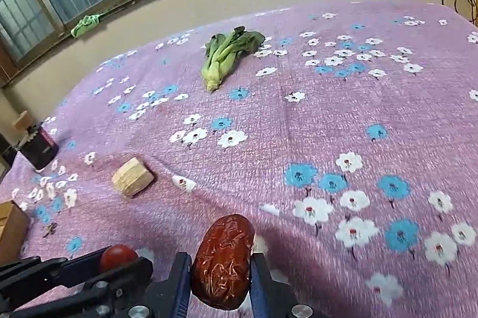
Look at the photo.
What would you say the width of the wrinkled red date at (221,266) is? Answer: 2.4 cm.
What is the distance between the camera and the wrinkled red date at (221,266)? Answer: 10.9 cm.
